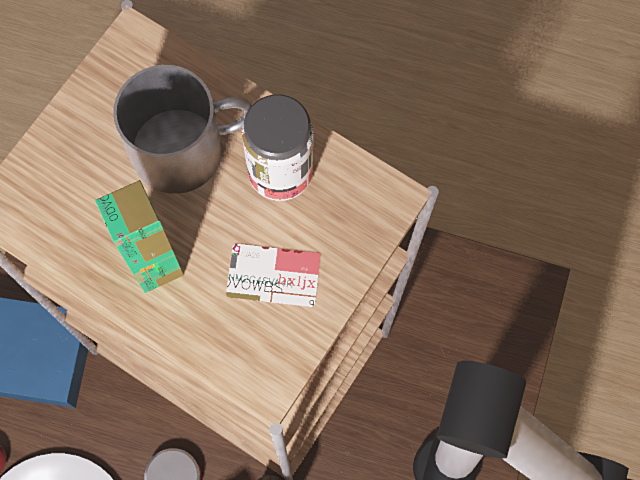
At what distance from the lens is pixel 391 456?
169.0 centimetres

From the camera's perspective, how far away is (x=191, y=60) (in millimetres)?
1106

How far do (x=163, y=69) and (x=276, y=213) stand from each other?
0.586 ft

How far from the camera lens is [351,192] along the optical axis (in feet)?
3.50

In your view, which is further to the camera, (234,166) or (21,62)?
(21,62)

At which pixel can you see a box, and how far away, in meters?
(139, 236), 0.883 meters

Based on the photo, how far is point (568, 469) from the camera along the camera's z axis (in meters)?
1.19

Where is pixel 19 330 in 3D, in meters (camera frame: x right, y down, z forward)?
(-0.467, 0.141, 1.672)

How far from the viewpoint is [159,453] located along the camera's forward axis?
5.428 feet

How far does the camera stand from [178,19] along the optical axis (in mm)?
2575

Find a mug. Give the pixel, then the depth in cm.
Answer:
(171, 125), 108.1 cm

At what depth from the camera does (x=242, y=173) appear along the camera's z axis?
107.1 cm

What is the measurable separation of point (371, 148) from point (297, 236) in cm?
145.4

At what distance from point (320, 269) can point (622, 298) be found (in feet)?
4.95

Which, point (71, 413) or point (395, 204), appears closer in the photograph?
point (395, 204)

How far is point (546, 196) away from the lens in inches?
96.70

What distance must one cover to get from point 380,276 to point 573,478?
317mm

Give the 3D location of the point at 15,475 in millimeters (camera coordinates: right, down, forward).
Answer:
(-470, 363, 1658)
